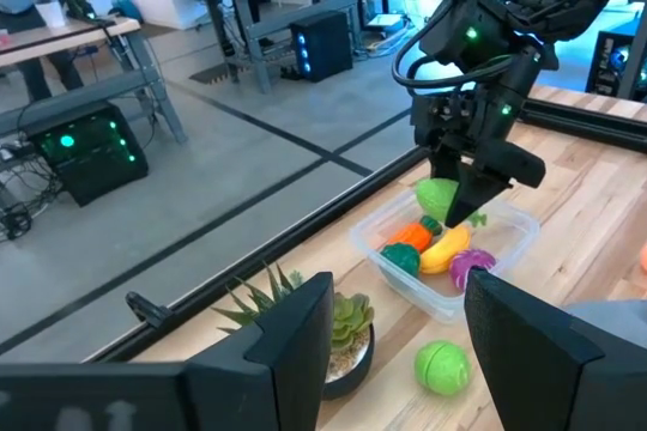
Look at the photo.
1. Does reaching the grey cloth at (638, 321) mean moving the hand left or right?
right
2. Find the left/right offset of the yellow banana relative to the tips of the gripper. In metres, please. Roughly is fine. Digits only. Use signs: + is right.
+0.10
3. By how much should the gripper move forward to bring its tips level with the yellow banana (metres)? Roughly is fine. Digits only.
0.35
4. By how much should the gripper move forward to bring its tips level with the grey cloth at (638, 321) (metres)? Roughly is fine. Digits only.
0.20
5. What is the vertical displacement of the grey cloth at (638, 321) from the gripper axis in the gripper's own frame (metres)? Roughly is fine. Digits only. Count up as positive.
-0.15
